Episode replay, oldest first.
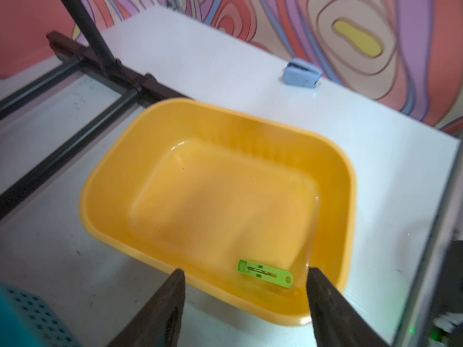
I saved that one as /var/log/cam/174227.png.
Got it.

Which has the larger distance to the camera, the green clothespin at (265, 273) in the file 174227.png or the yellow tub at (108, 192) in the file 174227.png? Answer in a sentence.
The farther one is the yellow tub.
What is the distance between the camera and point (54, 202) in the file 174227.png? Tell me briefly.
Depth: 26.4cm.
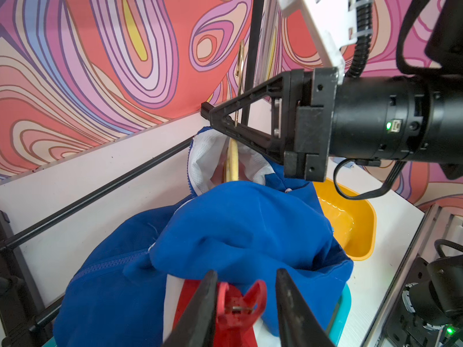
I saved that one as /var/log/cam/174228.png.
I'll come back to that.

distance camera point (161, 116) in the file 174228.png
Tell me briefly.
68.2cm or so.
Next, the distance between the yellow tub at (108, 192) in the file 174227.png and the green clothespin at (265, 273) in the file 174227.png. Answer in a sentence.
The distance is about 17.4cm.
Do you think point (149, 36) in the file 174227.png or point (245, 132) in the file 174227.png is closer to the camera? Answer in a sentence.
That would be point (245, 132) in the file 174227.png.
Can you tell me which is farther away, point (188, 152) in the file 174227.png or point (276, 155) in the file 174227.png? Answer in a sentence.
Point (188, 152) in the file 174227.png is further.
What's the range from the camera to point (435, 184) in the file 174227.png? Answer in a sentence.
Point (435, 184) in the file 174227.png sits about 22.6cm away.
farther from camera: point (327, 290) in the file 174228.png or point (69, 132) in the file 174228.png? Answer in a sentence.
It's point (69, 132) in the file 174228.png.
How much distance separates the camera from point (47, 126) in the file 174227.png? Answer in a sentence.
I'd estimate 33.4cm.
